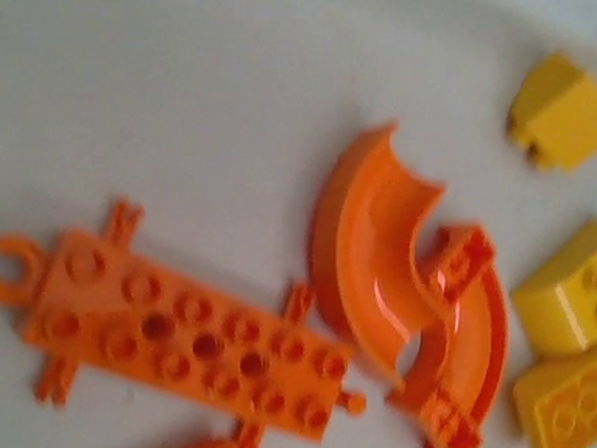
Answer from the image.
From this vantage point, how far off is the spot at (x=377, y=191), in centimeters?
Roughly 21.0 centimeters
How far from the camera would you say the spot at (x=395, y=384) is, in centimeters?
Roughly 21.0 centimeters
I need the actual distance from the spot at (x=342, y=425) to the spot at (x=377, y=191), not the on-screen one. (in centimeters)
Roughly 8.2 centimeters
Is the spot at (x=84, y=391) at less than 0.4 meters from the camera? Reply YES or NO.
YES
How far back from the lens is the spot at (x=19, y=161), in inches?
Roughly 6.4 inches
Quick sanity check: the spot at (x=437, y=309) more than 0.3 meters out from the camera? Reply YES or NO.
NO
